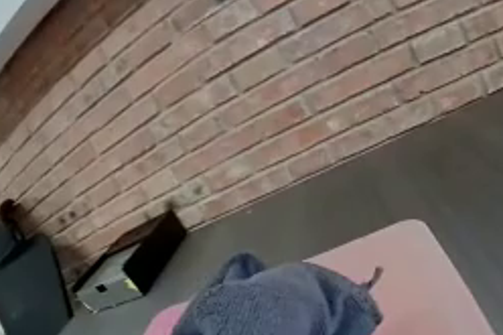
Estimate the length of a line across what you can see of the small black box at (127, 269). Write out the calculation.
Real size ≈ 30.2 cm
Edges: (89, 308), (177, 220)
Apparent size = √((177 - 89)² + (308 - 220)²) = 124 px
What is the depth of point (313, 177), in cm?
68.2
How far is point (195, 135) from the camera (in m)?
0.70
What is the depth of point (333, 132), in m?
0.65
